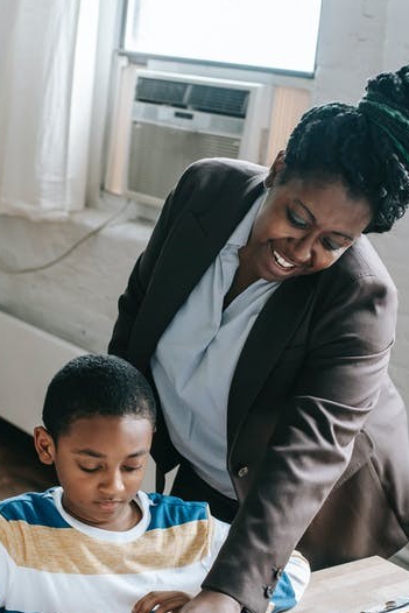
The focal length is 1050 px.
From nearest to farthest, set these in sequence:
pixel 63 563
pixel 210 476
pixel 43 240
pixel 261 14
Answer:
pixel 63 563, pixel 210 476, pixel 261 14, pixel 43 240

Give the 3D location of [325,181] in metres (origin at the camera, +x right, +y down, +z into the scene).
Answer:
(0.17, -0.18, 1.50)

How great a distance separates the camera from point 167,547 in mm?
1545

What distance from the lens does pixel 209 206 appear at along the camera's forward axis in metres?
1.87

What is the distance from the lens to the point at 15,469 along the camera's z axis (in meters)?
3.77

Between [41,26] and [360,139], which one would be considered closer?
[360,139]

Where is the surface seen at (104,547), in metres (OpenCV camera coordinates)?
(-0.14, 0.35, 1.49)

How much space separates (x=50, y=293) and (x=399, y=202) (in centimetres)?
256

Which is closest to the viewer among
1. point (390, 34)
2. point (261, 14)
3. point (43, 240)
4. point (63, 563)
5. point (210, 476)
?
point (63, 563)

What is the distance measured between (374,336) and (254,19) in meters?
1.95

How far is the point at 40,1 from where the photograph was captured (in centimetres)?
364

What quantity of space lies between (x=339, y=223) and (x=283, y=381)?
12.4 inches

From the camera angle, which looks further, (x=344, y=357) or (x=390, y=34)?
(x=390, y=34)

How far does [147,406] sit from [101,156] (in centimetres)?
242

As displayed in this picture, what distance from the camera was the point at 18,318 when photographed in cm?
408

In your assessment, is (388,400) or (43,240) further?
(43,240)

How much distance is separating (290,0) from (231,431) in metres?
1.82

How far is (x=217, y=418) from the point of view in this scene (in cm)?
182

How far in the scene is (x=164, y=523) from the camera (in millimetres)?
1573

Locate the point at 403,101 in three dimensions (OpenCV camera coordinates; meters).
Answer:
(0.28, -0.29, 1.50)

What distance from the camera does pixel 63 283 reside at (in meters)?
3.85

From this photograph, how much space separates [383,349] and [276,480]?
0.97ft

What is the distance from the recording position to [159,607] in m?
1.38
